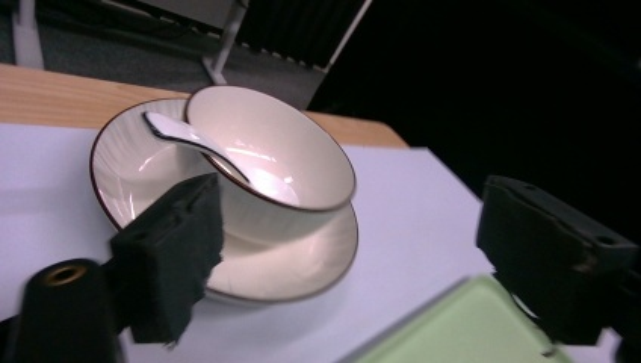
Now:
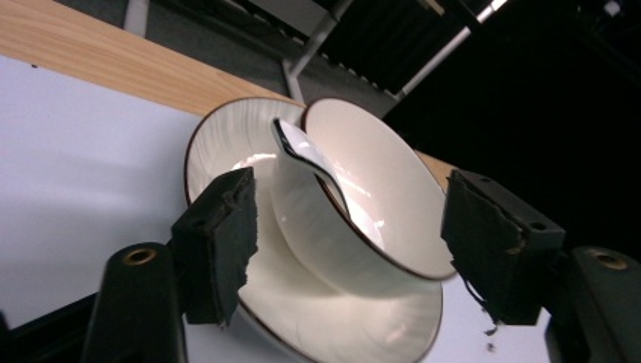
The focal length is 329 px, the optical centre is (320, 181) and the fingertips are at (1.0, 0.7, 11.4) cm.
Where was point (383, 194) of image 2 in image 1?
[286, 156]
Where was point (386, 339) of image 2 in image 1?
[311, 272]
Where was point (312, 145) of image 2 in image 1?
[189, 127]
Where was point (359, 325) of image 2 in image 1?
[286, 267]
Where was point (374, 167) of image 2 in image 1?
[273, 136]
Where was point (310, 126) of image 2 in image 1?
[193, 113]
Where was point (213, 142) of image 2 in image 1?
[118, 148]
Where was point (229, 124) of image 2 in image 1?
[130, 130]
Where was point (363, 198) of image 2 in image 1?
[268, 164]
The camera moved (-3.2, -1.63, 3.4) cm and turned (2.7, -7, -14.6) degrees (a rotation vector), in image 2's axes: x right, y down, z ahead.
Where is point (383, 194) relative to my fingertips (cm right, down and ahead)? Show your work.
Same point in image 1: (286, 156)
Lens distortion: small
Corrected for the turn = (286, 156) rotated by (-2.7, 7, 14.6) degrees = (331, 169)
Shift in x = 331 - 383 = -52 px
Pixels from centre = 331 - 320 = 11 px
Depth = (focal length * move right - pixels from centre * move ahead) / shift = (329 * (-3.2) - 11 * 3.4) / (-52) = (-1052.8 - 37.4) / (-52) = -1090.2 / (-52) = 21.0 cm
Right of the camera = (x - centre x) * depth / focal length = (383 - 320) * 21.0 / 329 = 4.0 cm
Down from the camera = (y - centre y) * depth / focal length = (194 - 181) * 21.0 / 329 = 0.8 cm
Offset = (right, down, depth) - fingertips = (4.0, 0.8, 21.0) - (1.0, 0.7, 11.4) = (3.0, 0.1, 9.6) cm
Would closing now pinch that exact spot? no
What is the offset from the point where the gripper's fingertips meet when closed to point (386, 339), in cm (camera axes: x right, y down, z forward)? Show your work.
Same point in image 1: (311, 272)
Lens distortion: small
Corrected for the turn = (311, 272) rotated by (-2.7, 7, 14.6) degrees = (326, 289)
Shift in x = 326 - 386 = -60 px
Pixels from centre = 326 - 320 = 6 px
Depth = (focal length * move right - pixels from centre * move ahead) / shift = (329 * (-3.2) - 6 * 3.4) / (-60) = (-1052.8 - 20.4) / (-60) = -1073.2 / (-60) = 17.9 cm
Right of the camera = (x - centre x) * depth / focal length = (386 - 320) * 17.9 / 329 = 3.6 cm
Down from the camera = (y - centre y) * depth / focal length = (339 - 181) * 17.9 / 329 = 8.6 cm
Offset = (right, down, depth) - fingertips = (3.6, 8.6, 17.9) - (1.0, 0.7, 11.4) = (2.6, 7.9, 6.5) cm
Would closing now pinch that exact spot? no
